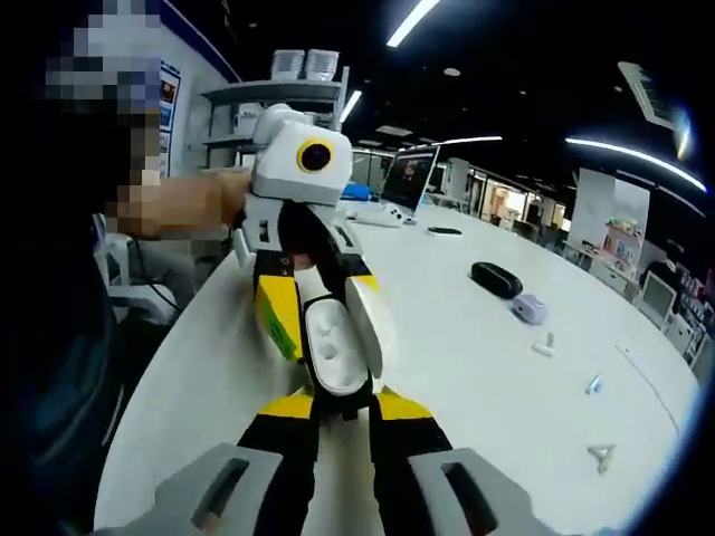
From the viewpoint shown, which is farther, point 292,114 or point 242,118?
point 242,118

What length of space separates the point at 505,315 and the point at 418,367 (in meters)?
0.161

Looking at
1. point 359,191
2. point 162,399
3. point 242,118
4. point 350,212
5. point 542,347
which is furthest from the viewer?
point 242,118

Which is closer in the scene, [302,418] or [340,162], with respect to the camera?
[302,418]

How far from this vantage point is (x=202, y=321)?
18.0cm

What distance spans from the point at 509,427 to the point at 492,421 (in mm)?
15

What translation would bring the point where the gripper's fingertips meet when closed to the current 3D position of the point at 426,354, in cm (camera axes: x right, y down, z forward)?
(5.1, 0.2, 4.7)

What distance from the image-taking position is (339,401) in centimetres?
10.5

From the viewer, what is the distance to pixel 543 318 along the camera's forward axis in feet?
0.768

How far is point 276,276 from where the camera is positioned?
0.128 m

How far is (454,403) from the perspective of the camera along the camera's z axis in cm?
13.0

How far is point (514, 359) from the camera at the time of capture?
6.64 inches

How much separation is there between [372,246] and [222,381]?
347 mm

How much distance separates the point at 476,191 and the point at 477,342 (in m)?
6.008

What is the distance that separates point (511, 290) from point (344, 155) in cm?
27.5

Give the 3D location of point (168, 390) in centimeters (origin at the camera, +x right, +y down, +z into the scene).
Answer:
(-11.8, 7.0, 10.9)

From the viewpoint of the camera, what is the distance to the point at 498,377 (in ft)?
0.488

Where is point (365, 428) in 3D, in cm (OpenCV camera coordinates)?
(1.0, 8.1, 11.4)

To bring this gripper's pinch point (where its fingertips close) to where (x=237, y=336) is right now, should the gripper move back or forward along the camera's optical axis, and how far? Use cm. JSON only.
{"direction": "forward", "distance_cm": 4.2}

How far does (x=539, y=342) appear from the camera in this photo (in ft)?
0.623

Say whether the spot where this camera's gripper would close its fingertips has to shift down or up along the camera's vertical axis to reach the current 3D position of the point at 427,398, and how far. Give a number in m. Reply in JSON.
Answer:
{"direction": "down", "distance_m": 0.020}

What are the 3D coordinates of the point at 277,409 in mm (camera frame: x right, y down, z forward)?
(-29, 51, 83)

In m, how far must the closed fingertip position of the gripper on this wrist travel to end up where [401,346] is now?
0.062

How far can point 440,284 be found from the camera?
300 millimetres

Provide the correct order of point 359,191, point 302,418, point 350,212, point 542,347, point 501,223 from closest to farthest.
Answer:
point 302,418 → point 542,347 → point 350,212 → point 359,191 → point 501,223

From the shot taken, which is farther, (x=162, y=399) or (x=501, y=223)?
(x=501, y=223)

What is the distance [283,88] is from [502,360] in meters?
2.497
